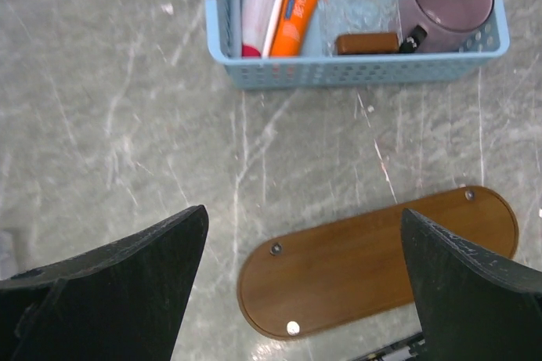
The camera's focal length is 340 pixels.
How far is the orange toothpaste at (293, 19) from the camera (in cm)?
37.5
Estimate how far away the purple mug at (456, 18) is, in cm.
33.6
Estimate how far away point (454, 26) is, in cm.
33.6
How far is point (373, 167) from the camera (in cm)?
38.9
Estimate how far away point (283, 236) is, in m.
0.34
